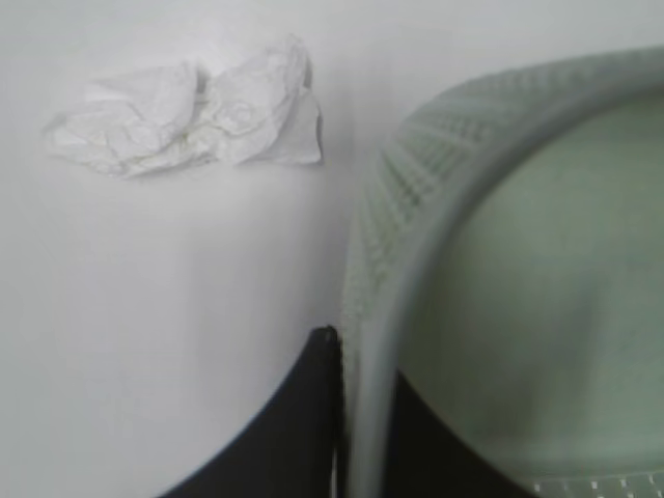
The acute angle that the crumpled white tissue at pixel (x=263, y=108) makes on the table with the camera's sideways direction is 4 degrees.
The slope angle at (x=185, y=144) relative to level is 38 degrees.
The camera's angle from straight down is 15 degrees.
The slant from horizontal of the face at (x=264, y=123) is 55 degrees.
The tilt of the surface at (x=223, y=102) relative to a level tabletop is 29 degrees.
